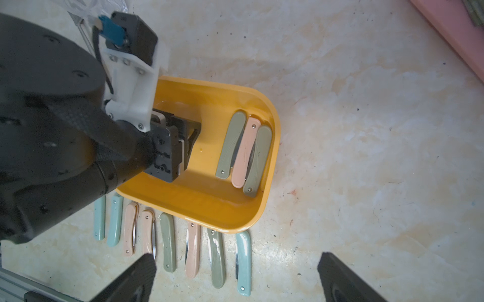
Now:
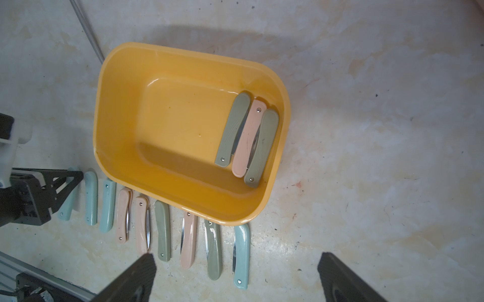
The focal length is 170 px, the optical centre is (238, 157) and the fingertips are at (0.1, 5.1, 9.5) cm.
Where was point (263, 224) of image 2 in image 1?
[262, 231]
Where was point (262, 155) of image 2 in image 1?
[258, 166]
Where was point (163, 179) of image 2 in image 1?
[168, 193]
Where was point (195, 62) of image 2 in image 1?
[195, 87]
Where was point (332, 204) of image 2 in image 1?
[325, 209]
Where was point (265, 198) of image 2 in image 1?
[262, 206]
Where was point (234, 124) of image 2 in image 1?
[232, 139]
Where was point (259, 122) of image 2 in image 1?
[254, 137]
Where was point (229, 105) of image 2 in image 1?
[227, 123]
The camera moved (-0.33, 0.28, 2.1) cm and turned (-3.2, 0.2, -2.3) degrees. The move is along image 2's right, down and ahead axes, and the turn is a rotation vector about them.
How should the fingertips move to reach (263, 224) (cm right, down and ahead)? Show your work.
Same point in image 1: (262, 231)
Lens distortion: small
Corrected for the turn = (262, 231) rotated by (3.2, -0.2, 2.3) degrees = (258, 221)
Parallax in x = 258 − 263 = -5 px, too small to triangulate
Depth by eye ≈ 24.5 cm
Right of the camera ≈ 3.5 cm
Down from the camera ≈ 9.0 cm
Offset = (right, down, depth) − fingertips = (3.5, 9.0, 24.5) − (0.1, 5.1, 9.5) = (3.4, 3.9, 15.0) cm
Between the fingers? no
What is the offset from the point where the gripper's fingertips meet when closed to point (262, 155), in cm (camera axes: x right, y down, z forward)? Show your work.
Same point in image 1: (258, 166)
Lens distortion: small
Corrected for the turn = (258, 166) rotated by (3.2, -0.2, 2.3) degrees = (257, 157)
Parallax in x = 257 − 262 = -5 px, too small to triangulate
Depth by eye ≈ 22.2 cm
Right of the camera = (x − centre x) × depth ÷ focal length = (262 − 238) × 22.2 ÷ 170 = 3.1 cm
Down from the camera = (y − centre y) × depth ÷ focal length = (155 − 157) × 22.2 ÷ 170 = -0.3 cm
Offset = (right, down, depth) − fingertips = (3.1, -0.3, 22.2) − (0.1, 5.1, 9.5) = (3.0, -5.4, 12.7) cm
Between the fingers? no
